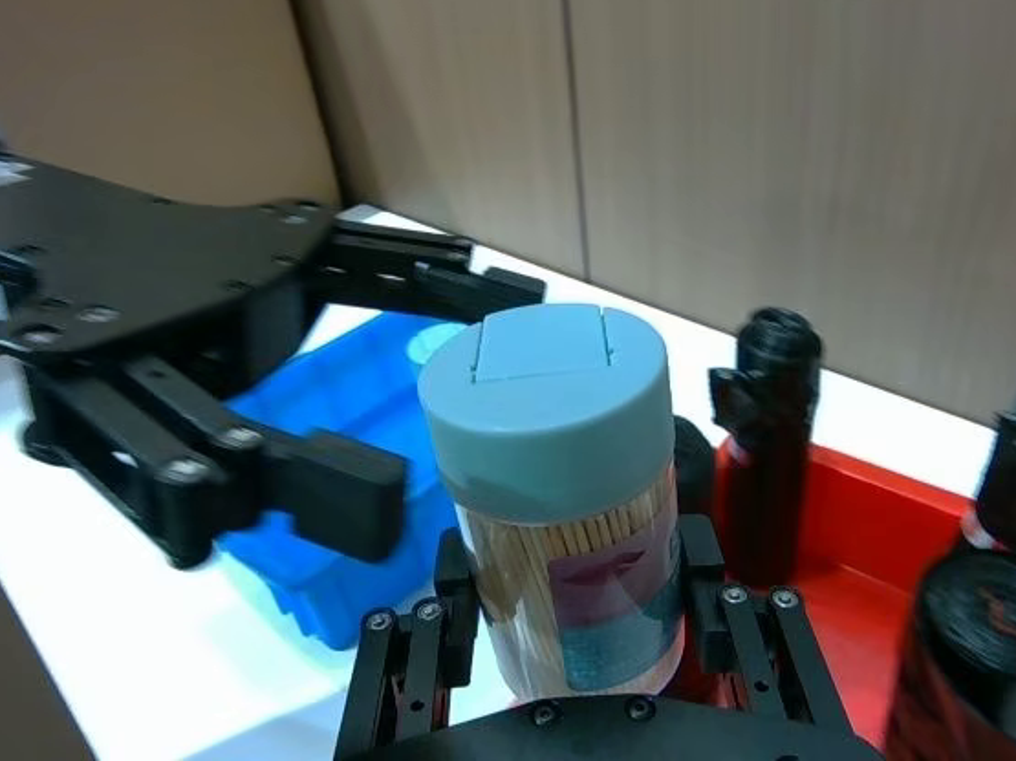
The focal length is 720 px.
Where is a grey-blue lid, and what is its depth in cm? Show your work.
Position in the image: (546, 399)
Opposite edges: (430, 430), (669, 396)
Span in pixels = sqrt((669 - 430)^2 + (430 - 396)^2) = 241 px
Physical span ≈ 4.2 cm
Distance = focal length * physical span / span in pixels = 720 * 4.2 / 241 = 12.5 cm
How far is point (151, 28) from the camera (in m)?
0.709
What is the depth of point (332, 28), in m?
0.810
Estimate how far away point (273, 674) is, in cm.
38.1
